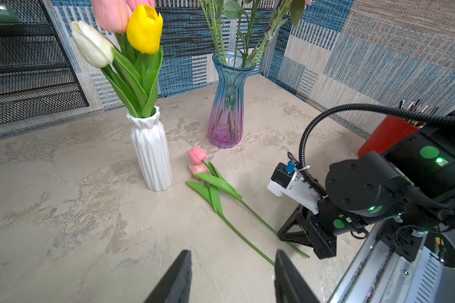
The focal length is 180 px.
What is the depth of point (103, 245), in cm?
32.6
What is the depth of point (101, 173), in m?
0.42
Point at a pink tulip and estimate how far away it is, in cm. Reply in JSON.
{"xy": [197, 154], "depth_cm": 42.3}
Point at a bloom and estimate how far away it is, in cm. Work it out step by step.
Position in the image: (94, 45)
Opposite edges: (80, 53), (101, 33)
Apparent span = √((101 − 80)² + (53 − 33)²) = 29 px
Real span ≈ 2.9 cm
Distance from the camera = focal length × real span / apparent span = 180 × 2.9 / 29 = 18.0 cm
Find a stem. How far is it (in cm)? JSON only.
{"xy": [247, 206], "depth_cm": 40.9}
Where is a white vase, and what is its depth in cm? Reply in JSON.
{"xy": [148, 133], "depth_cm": 30.7}
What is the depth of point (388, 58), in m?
0.59
